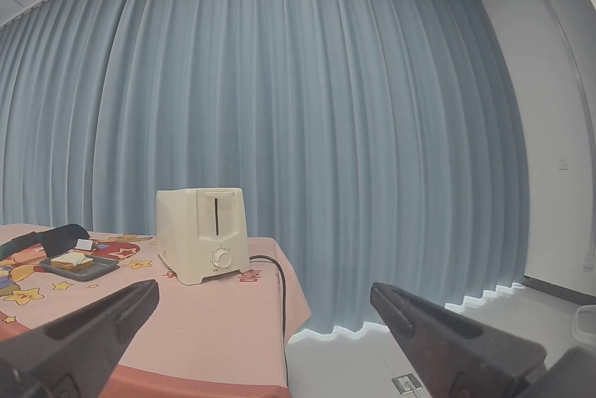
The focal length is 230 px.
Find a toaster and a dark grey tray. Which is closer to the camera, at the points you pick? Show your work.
Toaster: pixel (201, 224), depth: about 36.3 cm
Dark grey tray: pixel (88, 272), depth: about 32.5 cm
Comparison: 32.5 < 36.3
Closer to the camera: dark grey tray
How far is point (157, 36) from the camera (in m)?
1.32
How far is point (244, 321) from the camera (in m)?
0.25
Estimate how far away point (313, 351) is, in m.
1.08
